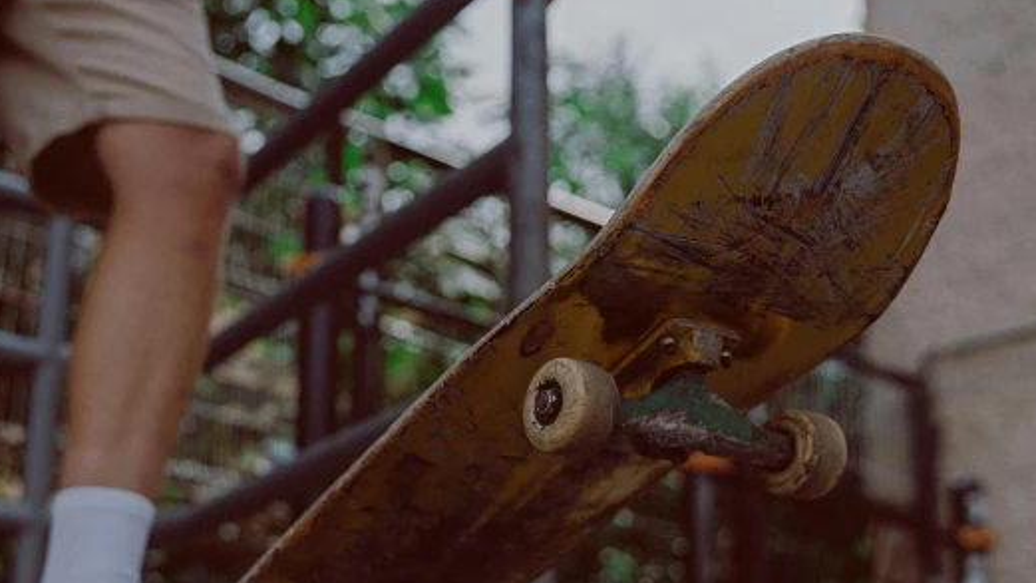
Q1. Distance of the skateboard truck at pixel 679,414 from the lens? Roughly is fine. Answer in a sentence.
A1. The distance from the camera to the skateboard truck at pixel 679,414 is 1.2 metres.

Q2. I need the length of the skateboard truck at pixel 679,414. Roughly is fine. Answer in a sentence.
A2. Along its longest axis, the skateboard truck at pixel 679,414 measures 0.2 metres.

